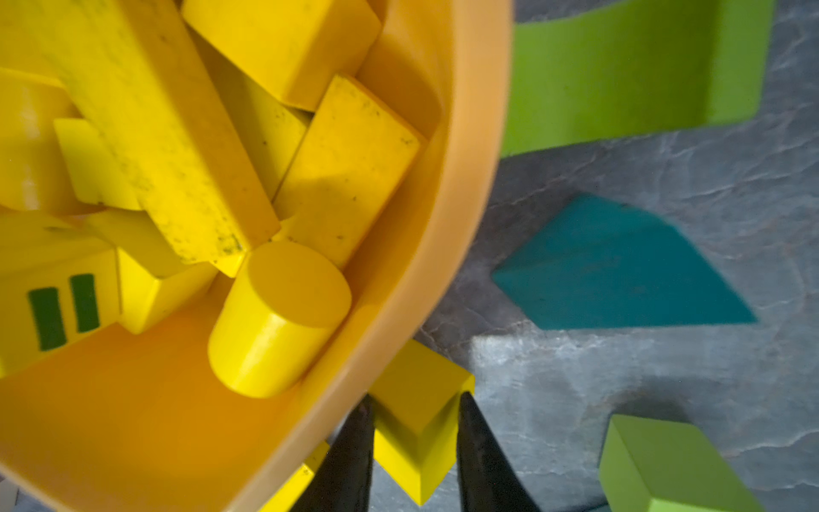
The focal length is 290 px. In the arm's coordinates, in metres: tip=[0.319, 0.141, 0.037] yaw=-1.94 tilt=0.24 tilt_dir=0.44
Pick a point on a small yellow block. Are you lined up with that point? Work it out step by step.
Small yellow block: pixel (413, 430)
Going straight down, the gripper lands at: (413, 412)
Error right in the picture ≈ 0.003 m
Error up in the picture ≈ 0.004 m
Picture right, in the arm's axes = (cos(yaw), sin(yaw)) = (cos(-1.94), sin(-1.94)) = (-0.361, -0.933)
Picture up, in the arm's axes = (-sin(yaw), cos(yaw)) = (0.933, -0.361)
Move = error right * picture right + error up * picture up = 0.003 * (-0.361, -0.933) + 0.004 * (0.933, -0.361) = (0.003, -0.004) m
Target = tip + move = (0.319, 0.141) + (0.003, -0.004) = (0.322, 0.137) m
Length of the move = sqrt(0.003^2 + (-0.004)^2) = 0.005 m
Lined up (within 0.02 m)? 0.005 < 0.02, so yes
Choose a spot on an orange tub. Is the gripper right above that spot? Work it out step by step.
Orange tub: pixel (442, 248)
Going straight down, the gripper lands at: (413, 412)
Error right in the picture ≈ 0.011 m
Error up in the picture ≈ 0.065 m
Picture right, in the arm's axes = (cos(yaw), sin(yaw)) = (cos(-1.94), sin(-1.94)) = (-0.361, -0.933)
Picture up, in the arm's axes = (-sin(yaw), cos(yaw)) = (0.933, -0.361)
Move = error right * picture right + error up * picture up = 0.011 * (-0.361, -0.933) + 0.065 * (0.933, -0.361) = (0.057, -0.034) m
Target = tip + move = (0.319, 0.141) + (0.057, -0.034) = (0.376, 0.107) m
Length of the move = sqrt(0.057^2 + (-0.034)^2) = 0.066 m
Lined up (within 0.02 m)? 0.066 >= 0.02, so no
